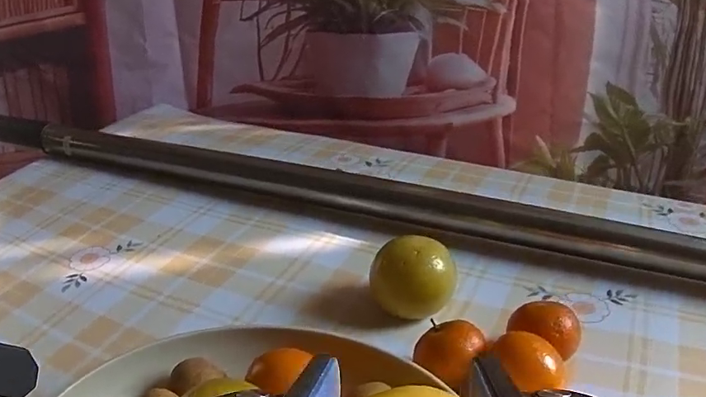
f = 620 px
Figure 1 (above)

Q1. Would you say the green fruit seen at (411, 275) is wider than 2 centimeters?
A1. Yes

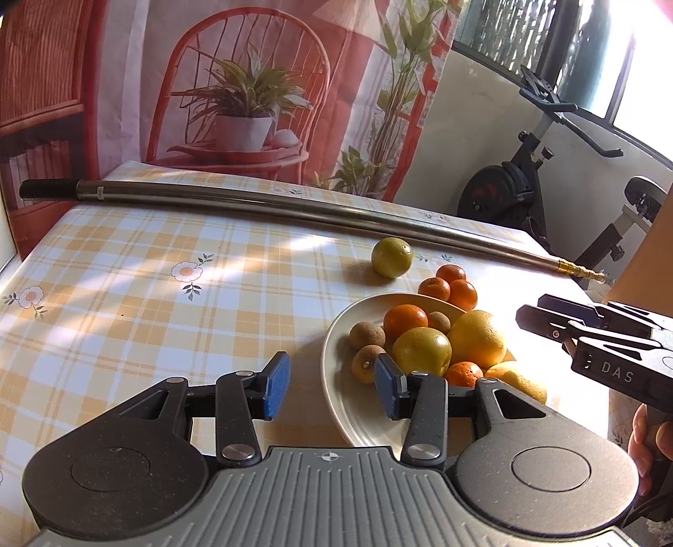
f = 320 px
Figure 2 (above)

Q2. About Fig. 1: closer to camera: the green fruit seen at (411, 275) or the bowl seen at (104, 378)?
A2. The closer one is the bowl.

